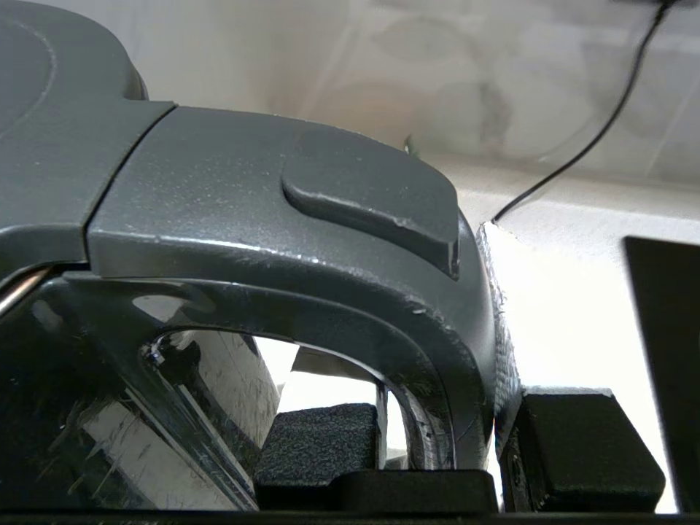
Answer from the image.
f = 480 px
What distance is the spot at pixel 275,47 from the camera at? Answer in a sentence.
Its depth is about 22.7 inches.

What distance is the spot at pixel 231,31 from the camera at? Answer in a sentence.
Its depth is about 20.5 inches.

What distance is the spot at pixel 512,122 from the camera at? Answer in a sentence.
Its depth is about 22.5 inches.

